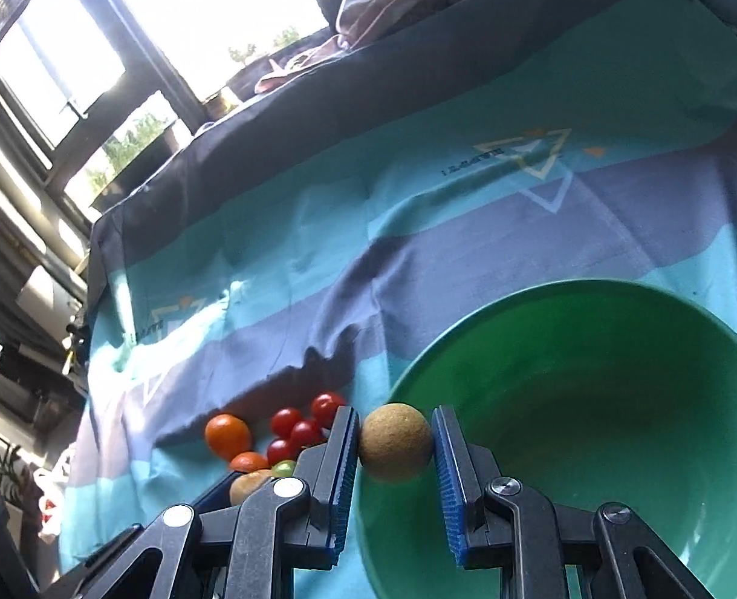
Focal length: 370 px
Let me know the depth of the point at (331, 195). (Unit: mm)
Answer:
522
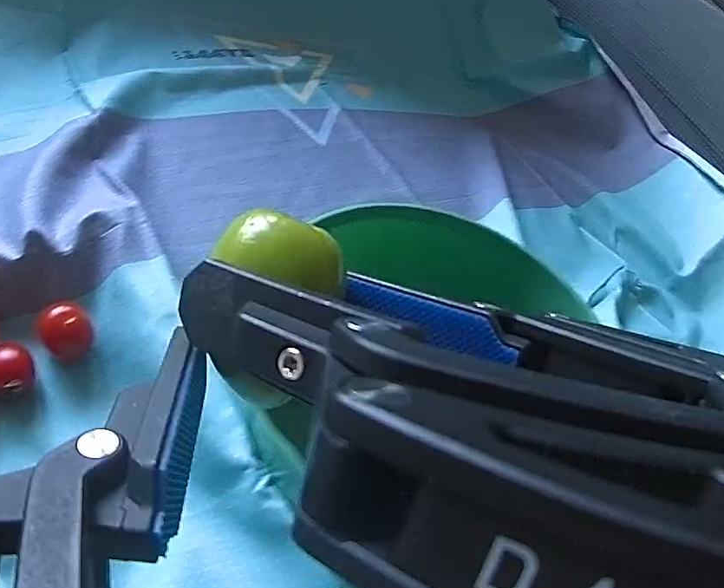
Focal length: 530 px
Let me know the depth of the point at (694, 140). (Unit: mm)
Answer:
596
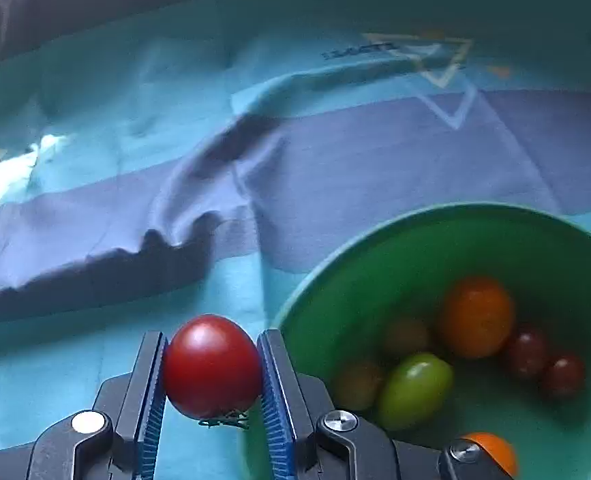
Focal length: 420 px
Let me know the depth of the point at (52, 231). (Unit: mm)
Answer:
320
